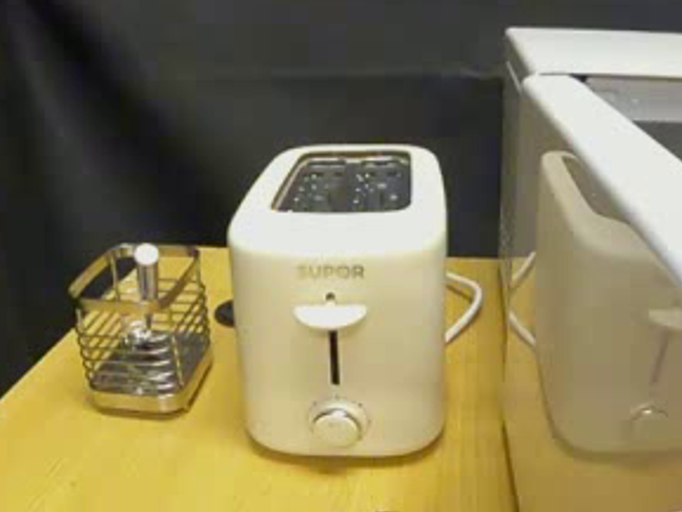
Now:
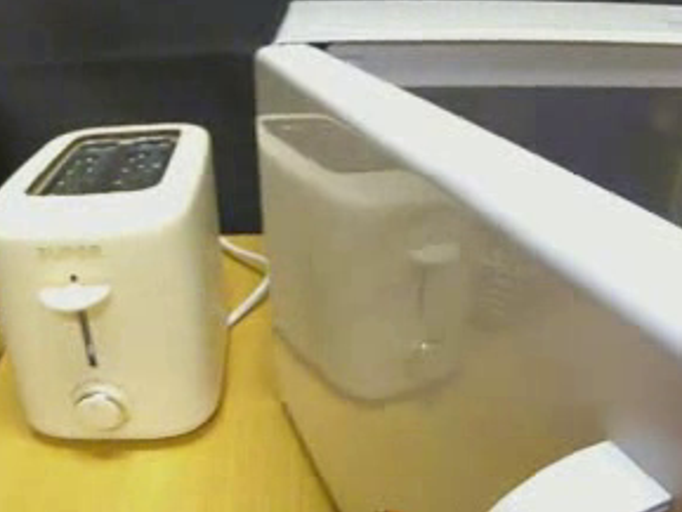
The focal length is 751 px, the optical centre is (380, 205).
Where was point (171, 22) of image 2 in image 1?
[371, 41]
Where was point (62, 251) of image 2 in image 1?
[322, 269]
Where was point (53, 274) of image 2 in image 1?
[309, 292]
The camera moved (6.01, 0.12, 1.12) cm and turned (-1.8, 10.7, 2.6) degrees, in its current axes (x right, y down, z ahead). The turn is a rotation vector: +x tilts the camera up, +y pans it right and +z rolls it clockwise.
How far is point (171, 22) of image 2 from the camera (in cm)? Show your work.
Same point in image 1: (371, 41)
Lens distortion: too large to triangulate
Depth ≈ 71.2 cm
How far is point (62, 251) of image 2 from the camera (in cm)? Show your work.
Same point in image 1: (322, 269)
Lens distortion: too large to triangulate
Depth ≈ 34.6 cm
